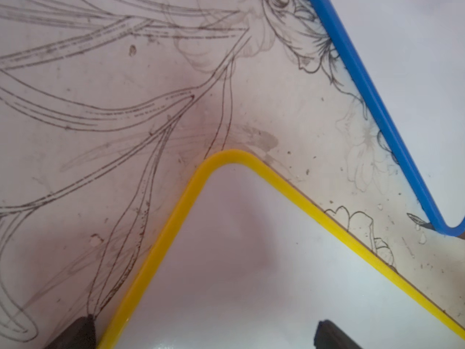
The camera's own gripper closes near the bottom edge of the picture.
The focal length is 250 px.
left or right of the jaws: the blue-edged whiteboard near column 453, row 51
Right.

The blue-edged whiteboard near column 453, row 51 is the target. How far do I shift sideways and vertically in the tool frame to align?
6.3 in to the right and 3.7 in up.

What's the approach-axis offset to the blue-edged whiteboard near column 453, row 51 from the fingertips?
About 4.7 in.

